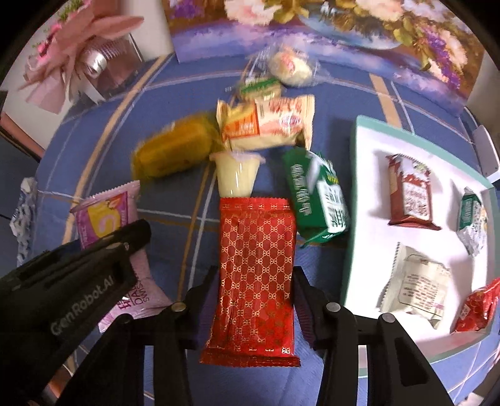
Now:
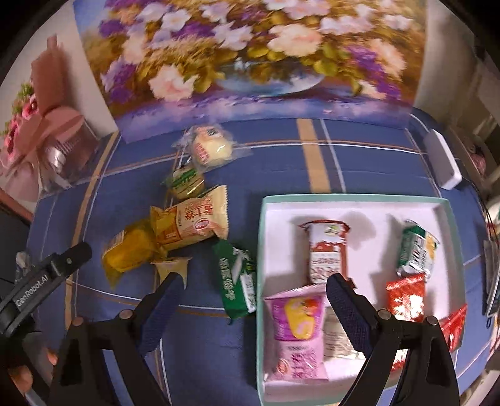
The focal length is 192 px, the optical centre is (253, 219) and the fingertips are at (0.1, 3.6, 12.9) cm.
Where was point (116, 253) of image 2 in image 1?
[160, 144]
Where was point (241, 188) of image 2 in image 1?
[321, 111]
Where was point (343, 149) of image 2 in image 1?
[412, 110]
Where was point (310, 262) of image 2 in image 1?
[403, 192]
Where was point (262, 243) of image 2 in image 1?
[354, 155]
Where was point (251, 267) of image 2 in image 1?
[333, 179]
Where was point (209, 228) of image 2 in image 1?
[298, 128]
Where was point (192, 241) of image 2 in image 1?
[266, 143]
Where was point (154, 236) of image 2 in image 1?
[218, 130]
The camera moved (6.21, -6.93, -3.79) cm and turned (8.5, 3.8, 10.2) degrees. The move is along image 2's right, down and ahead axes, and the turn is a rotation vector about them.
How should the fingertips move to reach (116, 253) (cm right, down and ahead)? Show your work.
Same point in image 1: (160, 144)
Lens distortion: too large to triangulate
Depth ≈ 18.8 cm
Right of the camera ≈ -16.6 cm
Down from the camera ≈ 4.1 cm
Offset = (right, down, depth) - fingertips = (-16.6, 4.1, 18.8) - (0.1, 3.6, 12.9) = (-16.7, 0.5, 5.9) cm
Would closing now pinch that exact spot? no
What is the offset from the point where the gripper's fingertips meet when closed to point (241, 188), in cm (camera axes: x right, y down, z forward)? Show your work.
Same point in image 1: (321, 111)
Lens distortion: too large to triangulate
Depth ≈ 25.2 cm
Right of the camera = (x - centre x) × depth / focal length = (241 - 253) × 25.2 / 192 = -1.6 cm
Down from the camera = (y - centre y) × depth / focal length = (188 - 219) × 25.2 / 192 = -4.1 cm
Offset = (right, down, depth) - fingertips = (-1.6, -4.1, 25.2) - (0.1, 3.6, 12.9) = (-1.7, -7.7, 12.3) cm
Would closing now pinch that exact spot? no
